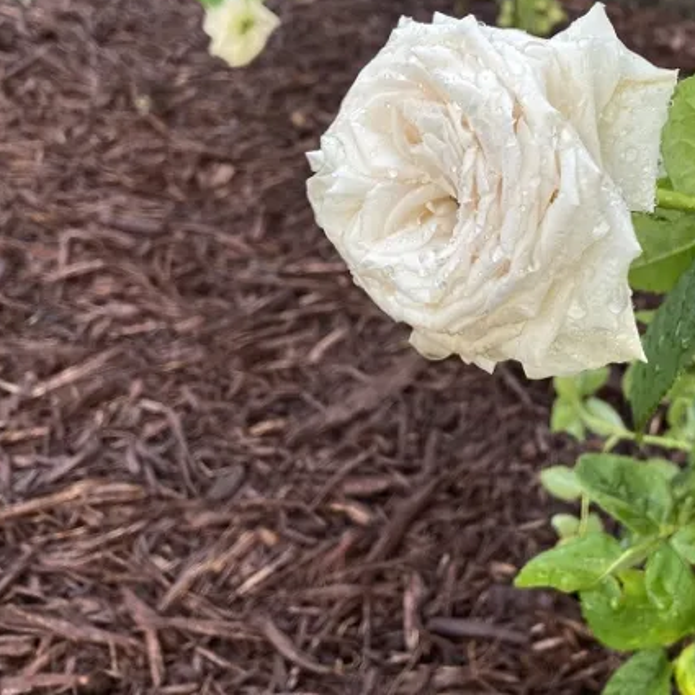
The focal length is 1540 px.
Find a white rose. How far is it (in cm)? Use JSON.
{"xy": [497, 190], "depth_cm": 33.9}
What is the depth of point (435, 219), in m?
0.359
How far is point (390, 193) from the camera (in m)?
0.364
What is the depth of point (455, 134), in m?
0.346
